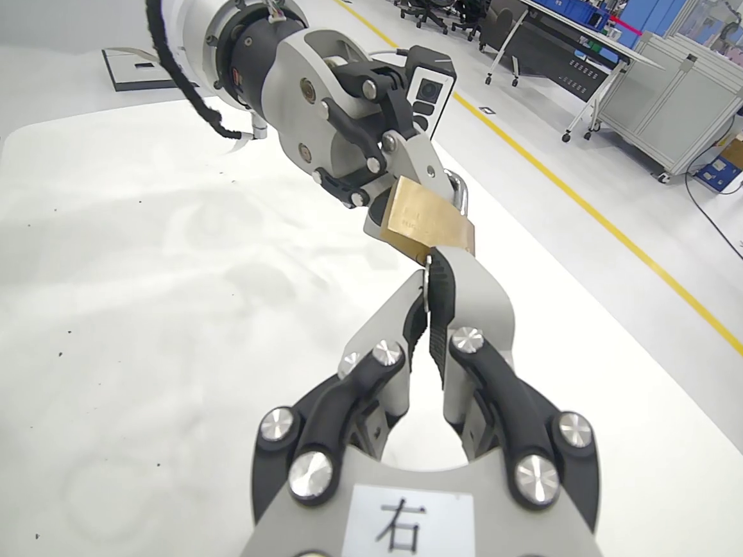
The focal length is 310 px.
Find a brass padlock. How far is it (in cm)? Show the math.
Position in the image: (419, 220)
Opposite edges: (410, 257), (445, 200)
Size in pixels = √((445 − 410)² + (257 − 200)²) = 67 px
True size ≈ 3.3 cm
Distance from the camera = focal length × true size / size in pixels = 310 × 3.3 / 67 = 15.3 cm
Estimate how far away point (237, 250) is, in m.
0.336
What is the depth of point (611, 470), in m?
0.269
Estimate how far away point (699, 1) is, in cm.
213.3
